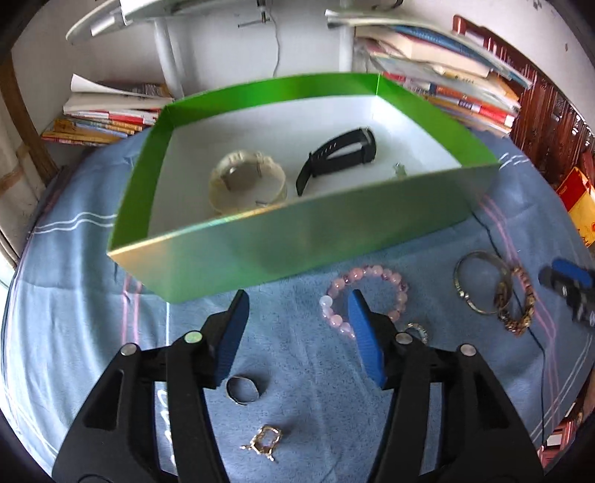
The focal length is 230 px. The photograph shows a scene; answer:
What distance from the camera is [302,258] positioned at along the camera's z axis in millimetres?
140

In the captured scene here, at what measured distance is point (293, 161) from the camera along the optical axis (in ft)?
0.761

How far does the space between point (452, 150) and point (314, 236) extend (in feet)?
0.569

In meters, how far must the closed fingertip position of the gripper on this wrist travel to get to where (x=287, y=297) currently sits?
0.021

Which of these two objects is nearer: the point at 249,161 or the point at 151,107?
the point at 249,161

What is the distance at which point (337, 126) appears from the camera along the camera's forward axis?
27.4cm

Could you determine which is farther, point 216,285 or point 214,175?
point 214,175

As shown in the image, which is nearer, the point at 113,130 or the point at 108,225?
the point at 108,225

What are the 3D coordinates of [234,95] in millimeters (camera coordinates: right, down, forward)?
(-71, -159, 217)

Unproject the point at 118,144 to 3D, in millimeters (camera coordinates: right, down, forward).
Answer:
(-323, -165, 295)

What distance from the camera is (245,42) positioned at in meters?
0.342

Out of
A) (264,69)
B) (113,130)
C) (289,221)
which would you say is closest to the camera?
(289,221)

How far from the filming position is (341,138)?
22.0 cm

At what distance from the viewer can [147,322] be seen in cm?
13.7

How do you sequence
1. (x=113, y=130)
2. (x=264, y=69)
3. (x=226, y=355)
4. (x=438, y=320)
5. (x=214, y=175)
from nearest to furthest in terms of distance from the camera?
(x=226, y=355), (x=438, y=320), (x=214, y=175), (x=113, y=130), (x=264, y=69)

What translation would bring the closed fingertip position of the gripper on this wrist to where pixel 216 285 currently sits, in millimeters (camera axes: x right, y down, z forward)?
(-52, -2, 8)

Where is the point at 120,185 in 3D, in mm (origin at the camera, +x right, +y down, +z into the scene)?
(-240, -68, 236)

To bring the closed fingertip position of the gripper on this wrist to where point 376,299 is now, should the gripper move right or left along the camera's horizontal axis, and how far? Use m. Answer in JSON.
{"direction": "right", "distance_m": 0.055}

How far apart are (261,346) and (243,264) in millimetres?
54

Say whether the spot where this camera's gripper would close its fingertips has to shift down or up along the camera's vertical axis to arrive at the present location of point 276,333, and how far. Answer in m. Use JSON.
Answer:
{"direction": "down", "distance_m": 0.027}

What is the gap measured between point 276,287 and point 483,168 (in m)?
0.174

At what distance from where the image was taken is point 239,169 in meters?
0.179

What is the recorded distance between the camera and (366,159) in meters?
0.216

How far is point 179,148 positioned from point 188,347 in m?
0.236

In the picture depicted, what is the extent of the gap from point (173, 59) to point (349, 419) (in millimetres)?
552

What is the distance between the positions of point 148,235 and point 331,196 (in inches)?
4.92

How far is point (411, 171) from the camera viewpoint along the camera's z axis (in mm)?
216
